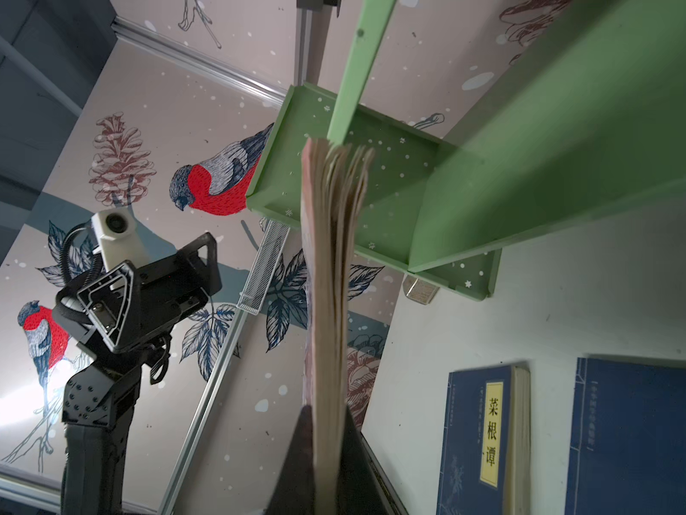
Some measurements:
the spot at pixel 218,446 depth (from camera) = 688 mm
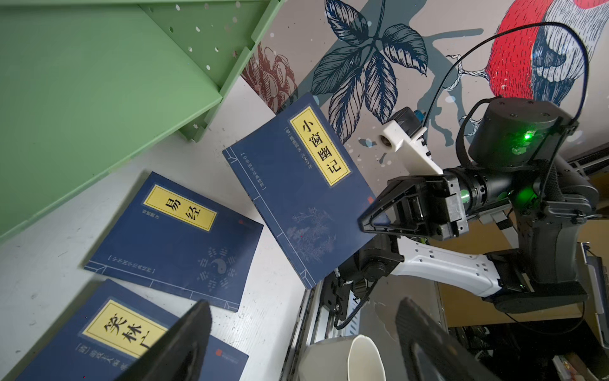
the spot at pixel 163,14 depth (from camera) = 278 mm
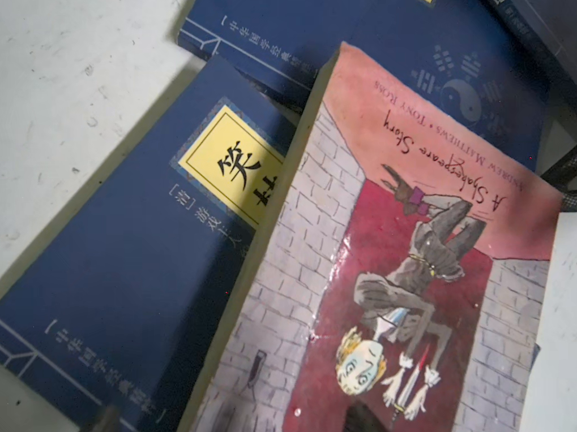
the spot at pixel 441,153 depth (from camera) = 177 mm
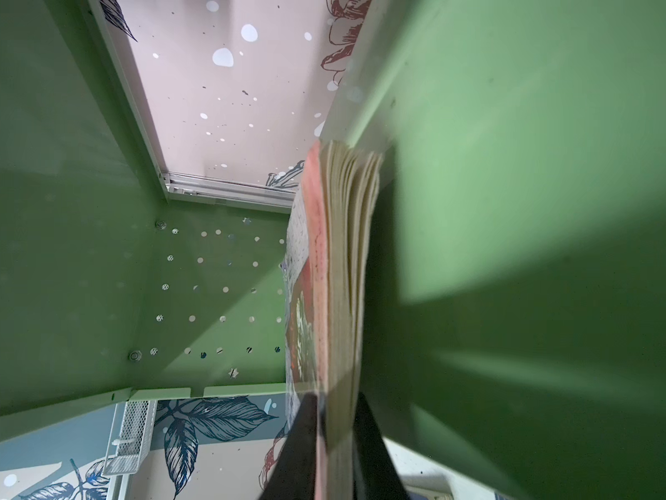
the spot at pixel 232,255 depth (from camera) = 327 mm
